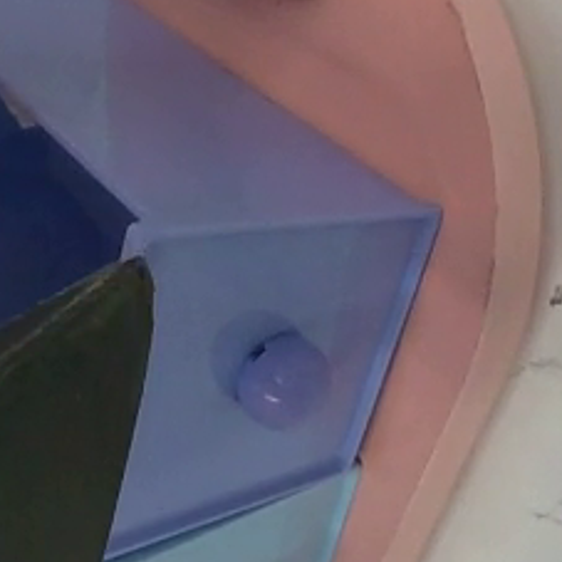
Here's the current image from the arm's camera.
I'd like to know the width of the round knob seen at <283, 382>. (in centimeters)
1.8 centimeters
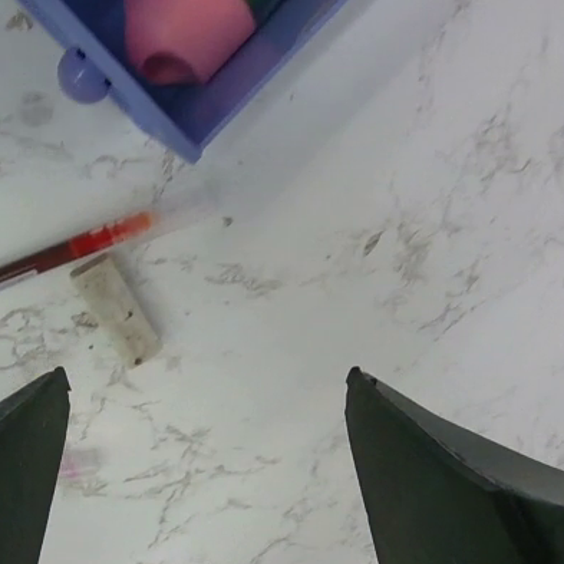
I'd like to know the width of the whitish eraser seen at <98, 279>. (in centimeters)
2.0 centimeters
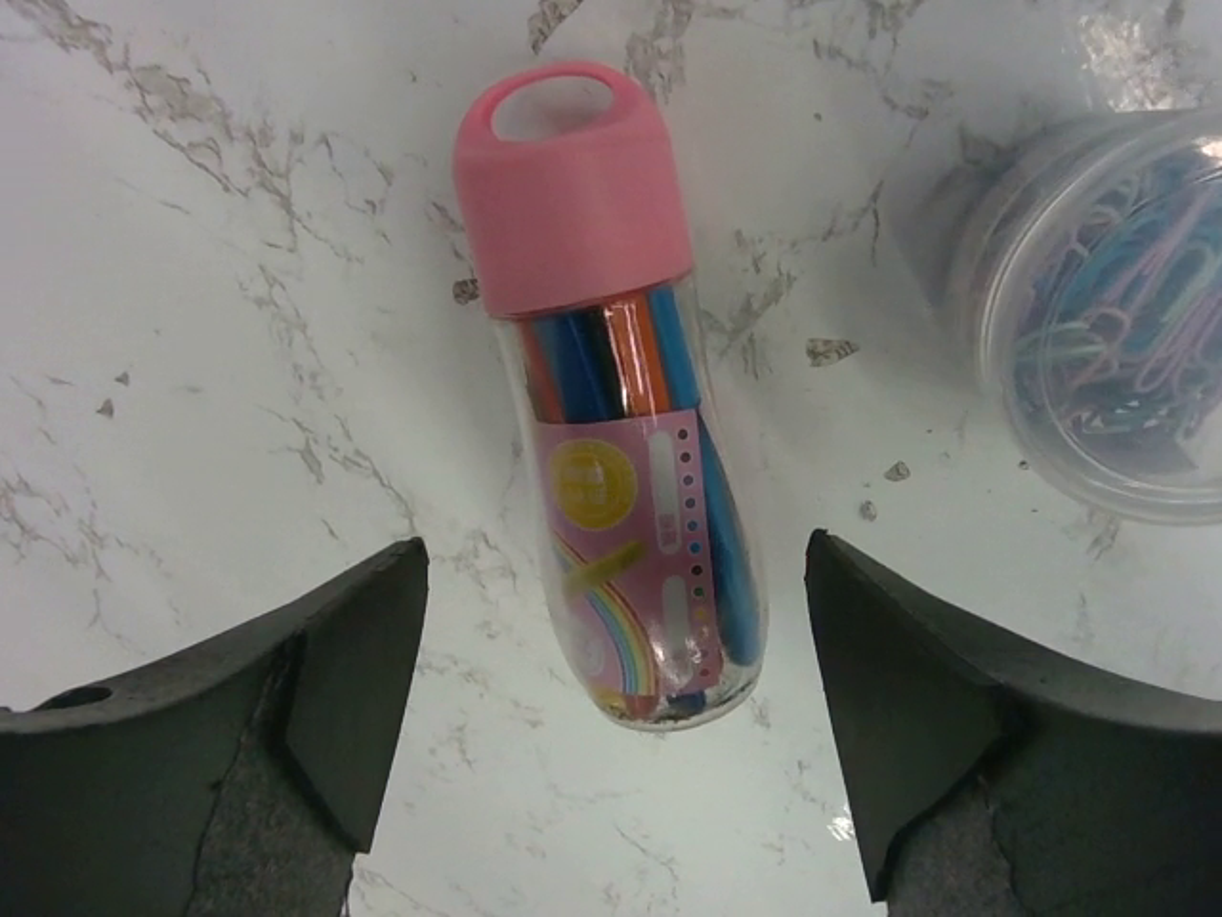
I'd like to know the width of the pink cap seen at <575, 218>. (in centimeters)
4.1 centimeters
